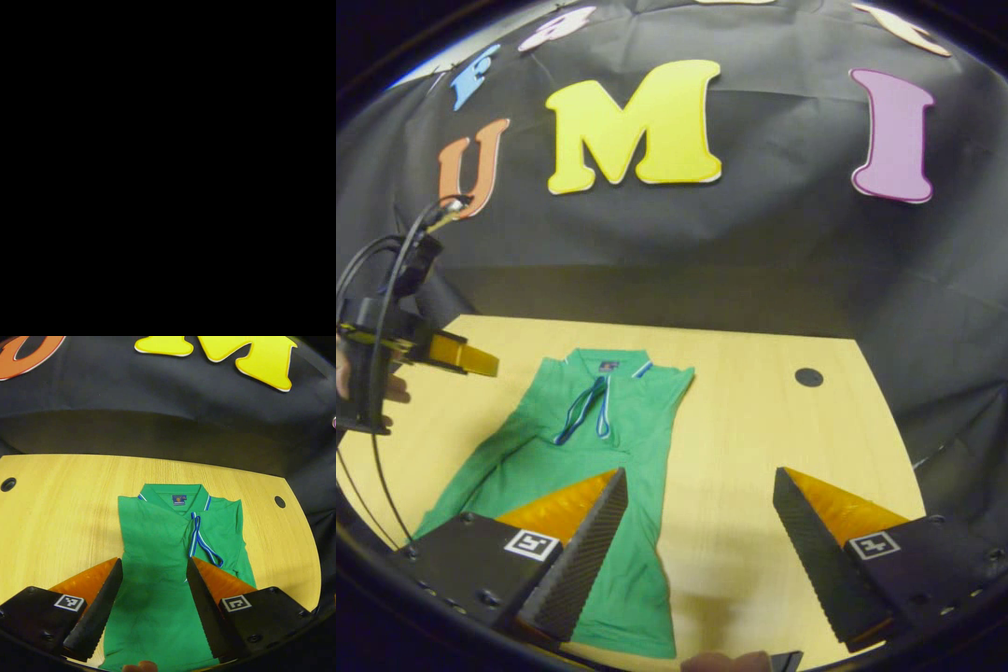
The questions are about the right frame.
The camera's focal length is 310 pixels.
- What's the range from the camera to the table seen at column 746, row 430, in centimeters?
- 40.4 centimeters
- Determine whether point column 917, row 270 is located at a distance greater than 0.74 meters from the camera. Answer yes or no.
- No
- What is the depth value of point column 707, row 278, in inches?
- 22.0 inches
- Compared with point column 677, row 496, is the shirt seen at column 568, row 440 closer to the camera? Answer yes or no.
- No
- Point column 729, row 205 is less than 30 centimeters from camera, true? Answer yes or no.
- No
